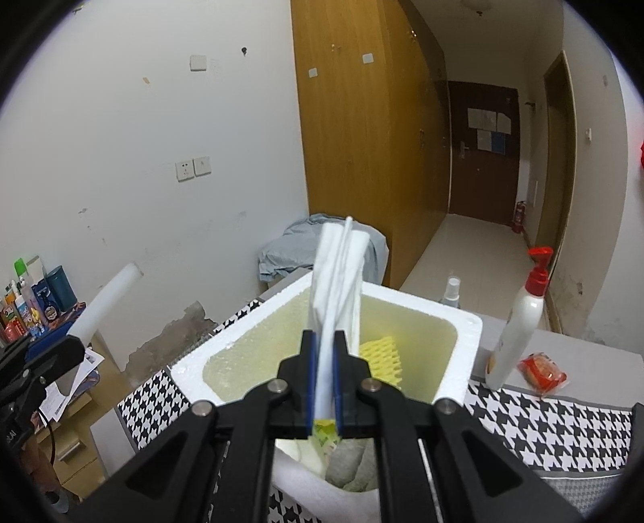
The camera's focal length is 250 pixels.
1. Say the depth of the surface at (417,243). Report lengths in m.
1.980
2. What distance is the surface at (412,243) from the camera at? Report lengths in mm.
1854
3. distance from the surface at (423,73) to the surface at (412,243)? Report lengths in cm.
150.5
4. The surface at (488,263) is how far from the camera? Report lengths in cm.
200.7
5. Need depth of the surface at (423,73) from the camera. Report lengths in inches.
55.4
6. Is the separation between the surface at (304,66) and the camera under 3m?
Yes
